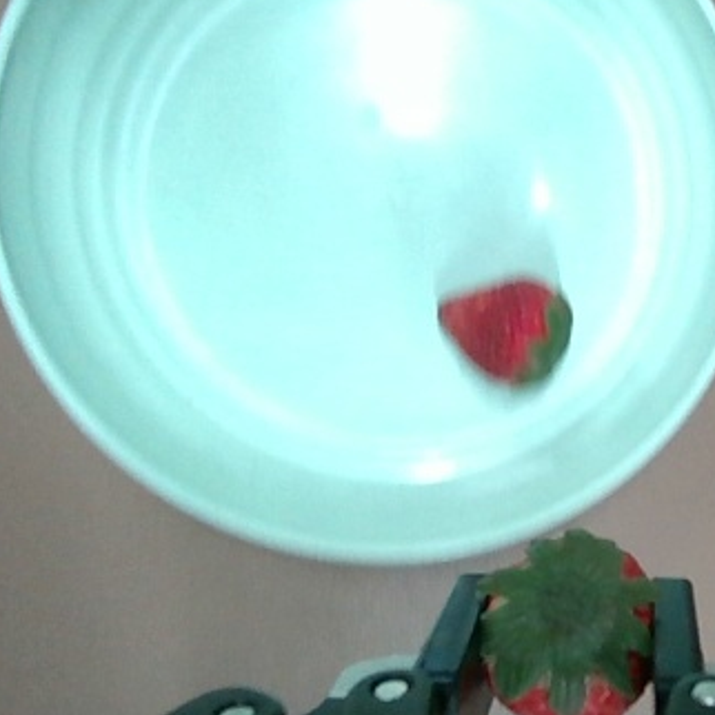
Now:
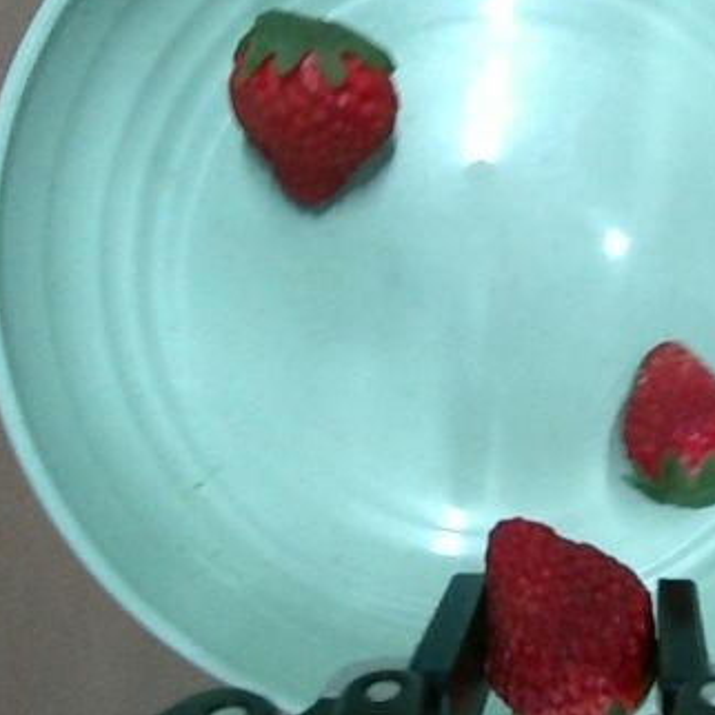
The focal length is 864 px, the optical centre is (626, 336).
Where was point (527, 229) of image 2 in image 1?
[414, 157]
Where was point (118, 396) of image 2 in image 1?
[112, 333]
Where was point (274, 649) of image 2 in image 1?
[268, 508]
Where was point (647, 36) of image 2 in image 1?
out of view
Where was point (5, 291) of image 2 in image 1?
[10, 259]
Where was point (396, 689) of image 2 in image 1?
on the gripper
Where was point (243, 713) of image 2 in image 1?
on the gripper
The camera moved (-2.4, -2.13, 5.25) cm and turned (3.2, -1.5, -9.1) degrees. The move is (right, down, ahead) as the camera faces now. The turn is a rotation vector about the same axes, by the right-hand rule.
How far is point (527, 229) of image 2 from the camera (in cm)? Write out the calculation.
Match in image 1: (414, 157)
Lens distortion: small
With the camera's turn undone = (414, 157) rotated by (-3.2, 1.5, 9.1) degrees = (467, 179)
Parallax in x = 467 - 527 = -60 px
Pixels from centre = 467 - 626 = -159 px
Depth = (focal length × move right - pixels from centre × move ahead) / parallax = (864 × (-2.4) - (-159) × 5.25) / (-60) = (-2073.6 - (-834.75)) / (-60) = -1238.85 / (-60) = 20.6 cm
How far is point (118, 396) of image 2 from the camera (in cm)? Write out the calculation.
Match in image 1: (112, 333)
Lens distortion: small
With the camera's turn undone = (112, 333) rotated by (-3.2, 1.5, 9.1) degrees = (146, 303)
Parallax in y = 303 - 396 = -93 px
Pixels from centre = 303 - 336 = -33 px
Depth = (focal length × move down - pixels from centre × move ahead) / parallax = (864 × (-2.13) - (-33) × 5.25) / (-93) = (-1840.32 - (-173.25)) / (-93) = -1667.07 / (-93) = 17.9 cm
